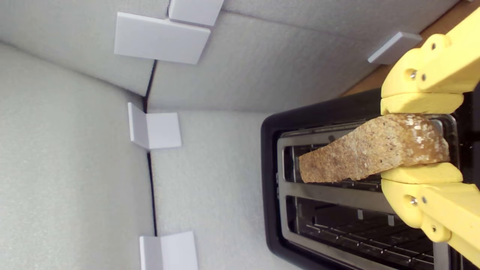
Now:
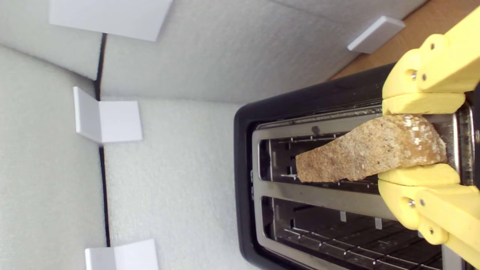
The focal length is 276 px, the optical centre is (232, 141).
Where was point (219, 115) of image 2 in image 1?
[247, 124]
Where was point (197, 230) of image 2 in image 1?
[229, 225]
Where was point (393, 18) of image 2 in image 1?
[410, 33]
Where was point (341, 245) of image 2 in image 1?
[356, 238]
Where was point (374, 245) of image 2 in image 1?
[388, 240]
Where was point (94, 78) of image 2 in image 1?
[144, 94]
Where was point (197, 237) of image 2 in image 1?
[229, 232]
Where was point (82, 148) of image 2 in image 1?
[135, 153]
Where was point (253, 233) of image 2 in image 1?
[278, 228]
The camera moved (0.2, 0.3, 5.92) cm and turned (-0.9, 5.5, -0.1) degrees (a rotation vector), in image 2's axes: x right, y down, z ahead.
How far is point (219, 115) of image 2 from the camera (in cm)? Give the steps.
Same point in image 1: (247, 124)
Lens distortion: small
With the camera's turn undone = (247, 124) rotated by (0.9, -5.5, 0.1) degrees = (221, 120)
Shift in y = 120 - 115 = 5 px, too small to triangulate
Estimated depth ≈ 54.6 cm
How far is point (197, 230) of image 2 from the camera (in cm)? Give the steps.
Same point in image 1: (229, 225)
Lens distortion: small
With the camera's turn undone = (229, 225) rotated by (0.9, -5.5, 0.1) degrees = (202, 221)
Shift in y = 221 - 230 = -9 px, too small to triangulate
Estimated depth ≈ 43.6 cm
